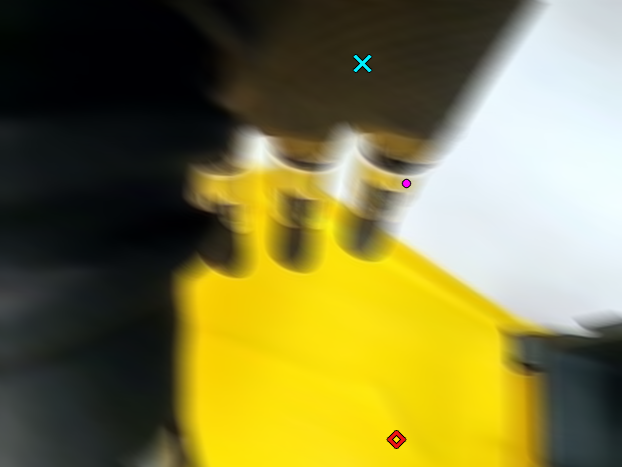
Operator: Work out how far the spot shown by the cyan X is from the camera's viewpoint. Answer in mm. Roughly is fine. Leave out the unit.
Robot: 73
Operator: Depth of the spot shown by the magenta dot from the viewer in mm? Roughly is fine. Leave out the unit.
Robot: 146
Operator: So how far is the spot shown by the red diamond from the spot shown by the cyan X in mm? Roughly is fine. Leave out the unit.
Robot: 290
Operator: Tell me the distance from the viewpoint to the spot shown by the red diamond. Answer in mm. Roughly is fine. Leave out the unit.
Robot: 303
